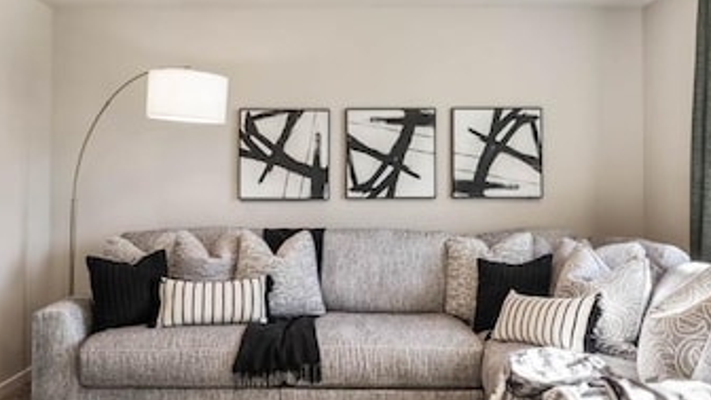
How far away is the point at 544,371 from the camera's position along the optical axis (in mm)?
2203

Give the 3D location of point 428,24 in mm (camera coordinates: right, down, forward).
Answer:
(478, -1146, 3994)

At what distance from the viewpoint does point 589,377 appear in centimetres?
209

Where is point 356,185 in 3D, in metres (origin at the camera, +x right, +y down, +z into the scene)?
(0.01, -0.09, 3.95)

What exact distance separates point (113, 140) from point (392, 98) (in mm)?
1861

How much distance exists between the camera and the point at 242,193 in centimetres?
394

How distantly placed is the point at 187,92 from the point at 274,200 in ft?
3.35

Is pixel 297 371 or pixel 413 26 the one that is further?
pixel 413 26

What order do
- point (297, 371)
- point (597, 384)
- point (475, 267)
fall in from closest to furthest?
1. point (597, 384)
2. point (297, 371)
3. point (475, 267)

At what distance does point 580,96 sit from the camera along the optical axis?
402cm

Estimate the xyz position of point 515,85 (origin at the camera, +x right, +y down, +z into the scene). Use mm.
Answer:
(1051, -747, 3995)

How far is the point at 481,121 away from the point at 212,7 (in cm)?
190

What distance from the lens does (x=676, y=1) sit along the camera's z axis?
3625mm

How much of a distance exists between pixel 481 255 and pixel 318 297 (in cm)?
97

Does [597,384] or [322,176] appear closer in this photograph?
[597,384]

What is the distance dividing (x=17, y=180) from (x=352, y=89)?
6.96 feet

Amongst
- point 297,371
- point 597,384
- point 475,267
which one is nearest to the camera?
point 597,384

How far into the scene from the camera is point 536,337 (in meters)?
2.82

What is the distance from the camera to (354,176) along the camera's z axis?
12.9 ft

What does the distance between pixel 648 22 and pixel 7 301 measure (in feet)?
14.2

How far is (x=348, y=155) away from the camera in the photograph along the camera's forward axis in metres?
3.95

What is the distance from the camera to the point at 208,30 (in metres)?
3.99
